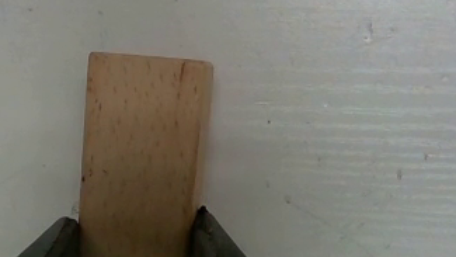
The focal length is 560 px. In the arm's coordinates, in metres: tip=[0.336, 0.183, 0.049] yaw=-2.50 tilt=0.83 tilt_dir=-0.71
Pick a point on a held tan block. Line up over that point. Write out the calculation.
Held tan block: pixel (143, 138)
Where the gripper would land: (137, 227)
Error right in the picture ≈ 0.004 m
Error up in the picture ≈ 0.024 m
Picture right, in the arm's axes = (cos(yaw), sin(yaw)) = (cos(-2.50), sin(-2.50)) = (-0.801, -0.598)
Picture up, in the arm's axes = (-sin(yaw), cos(yaw)) = (0.598, -0.801)
Move = error right × picture right + error up × picture up = 0.004 × (-0.801, -0.598) + 0.024 × (0.598, -0.801) = (0.011, -0.022) m
Goal = tip + move = (0.336, 0.183) + (0.011, -0.022) = (0.347, 0.161) m
Distance to move = √(0.011² + (-0.022)²) = 0.025 m
Lined up to begin with (within 0.02 m)? 0.025 ≥ 0.02, so no
